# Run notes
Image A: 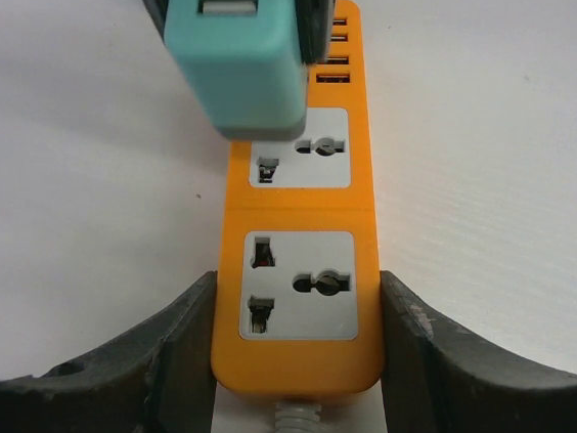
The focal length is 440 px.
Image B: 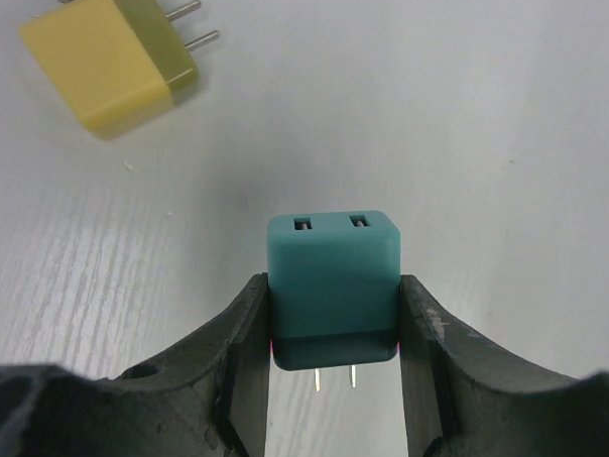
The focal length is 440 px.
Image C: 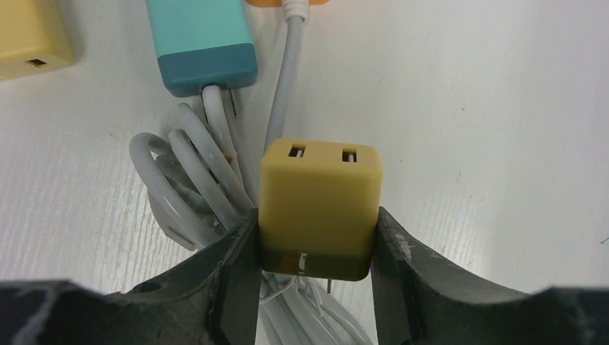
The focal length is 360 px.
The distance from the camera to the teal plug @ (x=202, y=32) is 0.155 m.
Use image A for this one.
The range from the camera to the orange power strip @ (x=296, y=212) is 0.138 m.
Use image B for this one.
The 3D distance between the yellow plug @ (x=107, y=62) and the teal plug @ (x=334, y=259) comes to 0.102 m.
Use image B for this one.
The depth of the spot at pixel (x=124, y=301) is 0.179 m.
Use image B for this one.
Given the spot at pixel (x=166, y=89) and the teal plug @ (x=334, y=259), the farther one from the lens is the spot at pixel (x=166, y=89).
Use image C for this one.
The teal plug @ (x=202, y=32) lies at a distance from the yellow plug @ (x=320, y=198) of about 0.093 m.
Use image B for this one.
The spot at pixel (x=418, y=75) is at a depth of 0.211 m.
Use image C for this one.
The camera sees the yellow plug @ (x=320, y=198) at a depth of 0.116 m.
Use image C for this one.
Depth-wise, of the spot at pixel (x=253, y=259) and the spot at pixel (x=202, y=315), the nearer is the spot at pixel (x=202, y=315).
